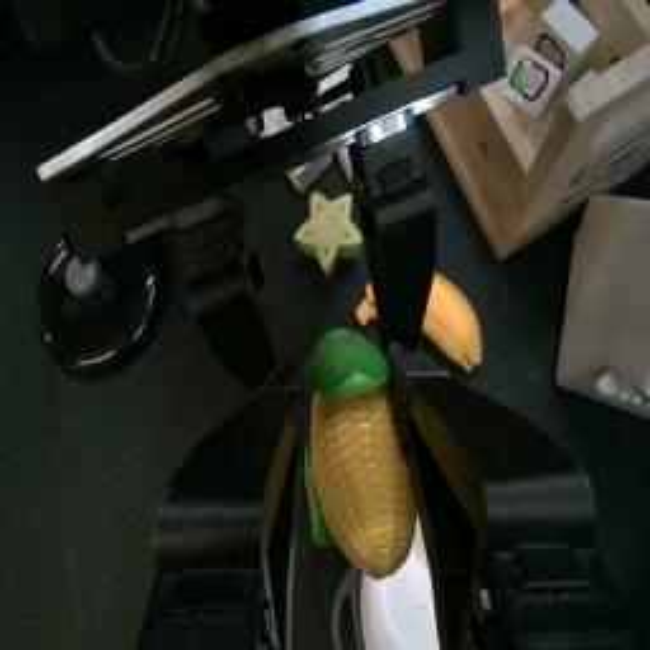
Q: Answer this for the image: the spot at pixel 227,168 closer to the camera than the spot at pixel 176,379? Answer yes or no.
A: yes
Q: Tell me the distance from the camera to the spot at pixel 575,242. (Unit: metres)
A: 0.326
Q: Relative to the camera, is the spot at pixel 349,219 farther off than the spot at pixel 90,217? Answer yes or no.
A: yes
